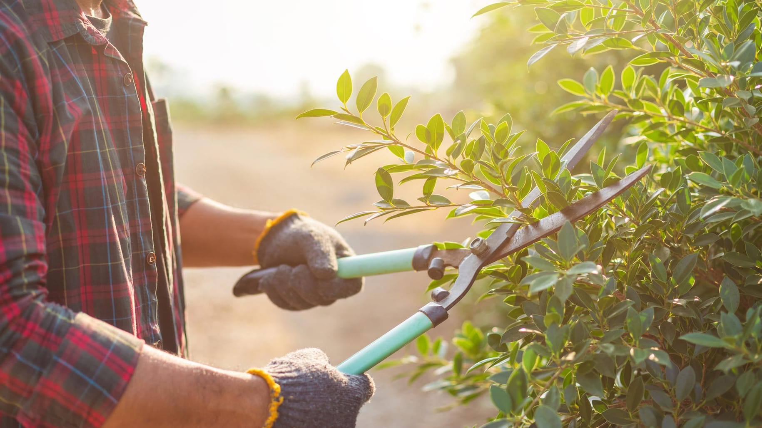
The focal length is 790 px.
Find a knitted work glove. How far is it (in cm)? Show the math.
Position in the image: (312, 392)
Opposite edges: (248, 371), (366, 401)
Apparent span = √((366 − 248)² + (401 − 371)²) = 122 px
Physical span ≈ 12.0 cm
Distance from the camera = focal length × physical span / apparent span = 790 × 12.0 / 122 = 77.7 cm
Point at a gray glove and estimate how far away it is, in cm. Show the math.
Position in the image: (303, 263)
Opposite edges: (272, 225), (334, 301)
Apparent span = √((334 − 272)² + (301 − 225)²) = 98 px
Physical span ≈ 12.9 cm
Distance from the camera = focal length × physical span / apparent span = 790 × 12.9 / 98 = 104.0 cm
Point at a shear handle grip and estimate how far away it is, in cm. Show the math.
Position in the image: (347, 268)
Opposite edges: (233, 286), (430, 245)
Apparent span = √((430 − 233)² + (286 − 245)²) = 201 px
Physical span ≈ 24.7 cm
Distance from the camera = focal length × physical span / apparent span = 790 × 24.7 / 201 = 97.1 cm
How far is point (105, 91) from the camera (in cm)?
83.4
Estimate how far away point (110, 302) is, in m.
0.80
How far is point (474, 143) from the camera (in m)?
0.74
